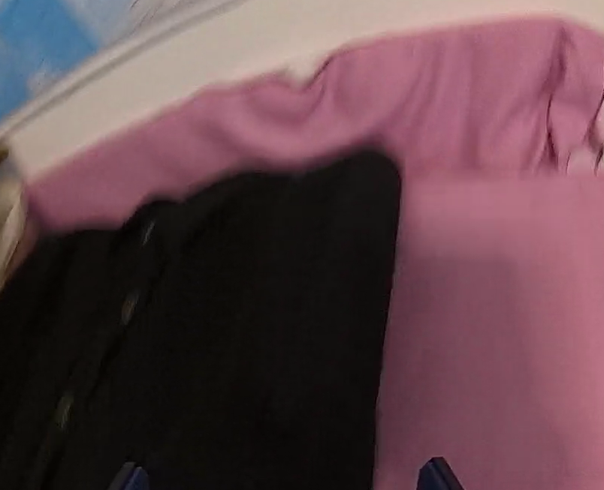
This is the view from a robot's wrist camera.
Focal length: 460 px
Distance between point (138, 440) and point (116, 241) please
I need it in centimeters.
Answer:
19.9 cm
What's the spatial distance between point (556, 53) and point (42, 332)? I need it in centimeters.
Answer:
48.2 cm
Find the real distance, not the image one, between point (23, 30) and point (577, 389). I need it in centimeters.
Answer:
53.1 cm
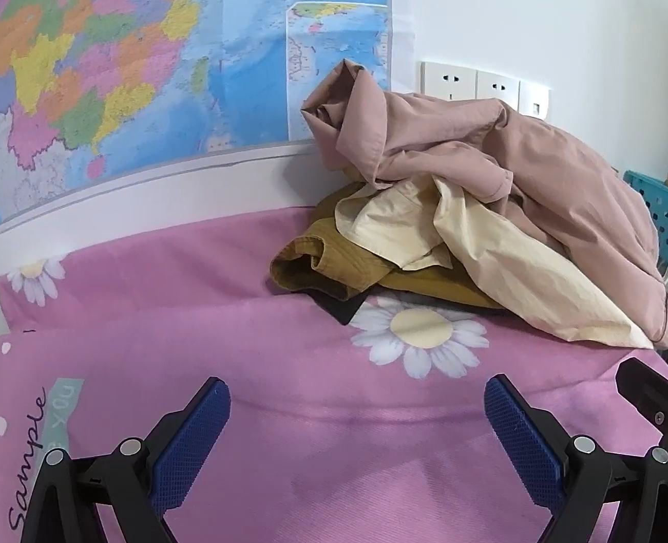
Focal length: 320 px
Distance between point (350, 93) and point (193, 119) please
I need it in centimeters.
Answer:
20.3 cm
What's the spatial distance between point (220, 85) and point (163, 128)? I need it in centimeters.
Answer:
8.9 cm
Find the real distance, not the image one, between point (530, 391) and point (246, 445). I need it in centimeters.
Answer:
24.5 cm
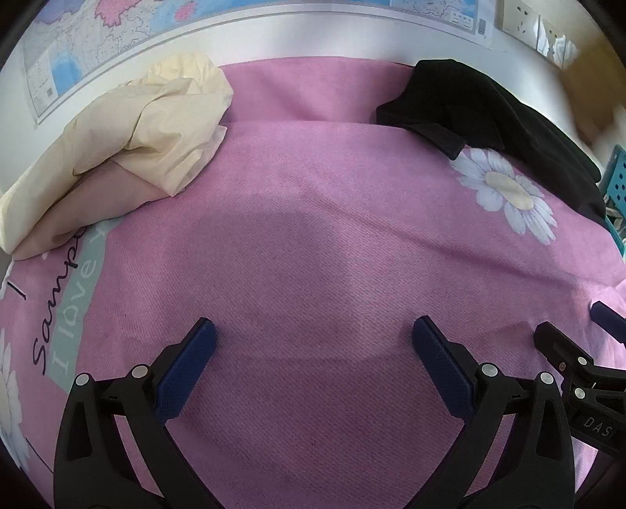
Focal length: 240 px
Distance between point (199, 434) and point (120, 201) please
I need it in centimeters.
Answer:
18.5 cm
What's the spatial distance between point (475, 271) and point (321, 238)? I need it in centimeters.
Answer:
10.4 cm
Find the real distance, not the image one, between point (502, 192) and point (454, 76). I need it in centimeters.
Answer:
16.1 cm
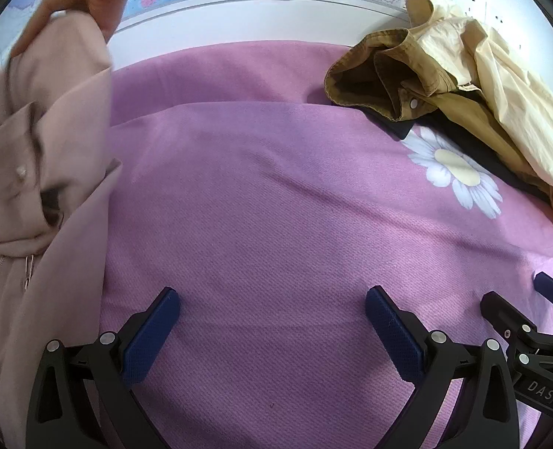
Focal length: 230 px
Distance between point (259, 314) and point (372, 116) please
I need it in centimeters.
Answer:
23.4 cm
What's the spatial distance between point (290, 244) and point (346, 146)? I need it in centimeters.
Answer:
11.7 cm
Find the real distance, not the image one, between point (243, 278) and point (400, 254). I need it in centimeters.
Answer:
9.7 cm
